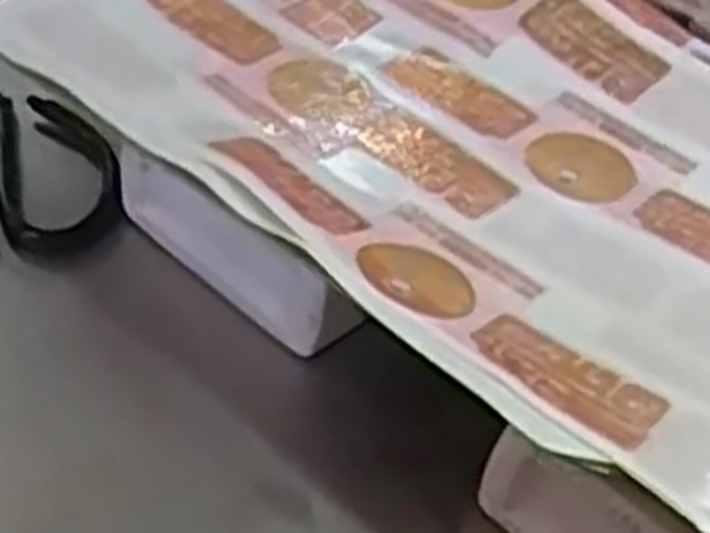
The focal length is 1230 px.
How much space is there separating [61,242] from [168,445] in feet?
0.337

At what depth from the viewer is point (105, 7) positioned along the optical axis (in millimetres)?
475

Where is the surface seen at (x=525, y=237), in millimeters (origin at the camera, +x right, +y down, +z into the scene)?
(59, -10, 428)

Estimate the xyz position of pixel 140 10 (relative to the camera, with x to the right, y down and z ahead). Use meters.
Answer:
(-0.084, -0.099, 0.482)

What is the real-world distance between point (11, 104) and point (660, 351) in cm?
28.8

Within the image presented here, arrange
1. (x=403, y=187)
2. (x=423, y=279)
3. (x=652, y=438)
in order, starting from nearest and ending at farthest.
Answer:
(x=652, y=438) < (x=423, y=279) < (x=403, y=187)

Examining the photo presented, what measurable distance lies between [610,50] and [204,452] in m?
0.232

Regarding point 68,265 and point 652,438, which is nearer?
point 652,438

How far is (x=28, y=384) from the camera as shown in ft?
1.375

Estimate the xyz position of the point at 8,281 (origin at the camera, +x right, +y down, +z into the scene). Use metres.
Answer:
(-0.127, 0.005, 0.446)

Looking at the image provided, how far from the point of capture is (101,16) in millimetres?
468

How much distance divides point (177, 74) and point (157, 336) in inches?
3.86

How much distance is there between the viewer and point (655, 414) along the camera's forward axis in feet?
1.205

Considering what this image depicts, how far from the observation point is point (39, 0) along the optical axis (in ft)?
1.517

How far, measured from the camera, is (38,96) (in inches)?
20.22

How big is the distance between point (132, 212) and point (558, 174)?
16.2cm

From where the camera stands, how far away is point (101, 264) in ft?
1.522

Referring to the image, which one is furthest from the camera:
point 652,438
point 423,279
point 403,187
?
point 403,187

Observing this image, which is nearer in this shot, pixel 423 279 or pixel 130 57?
pixel 423 279

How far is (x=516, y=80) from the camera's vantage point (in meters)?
0.495

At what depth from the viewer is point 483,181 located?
450 millimetres

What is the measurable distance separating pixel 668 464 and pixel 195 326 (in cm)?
17.9

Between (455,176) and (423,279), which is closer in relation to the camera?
(423,279)
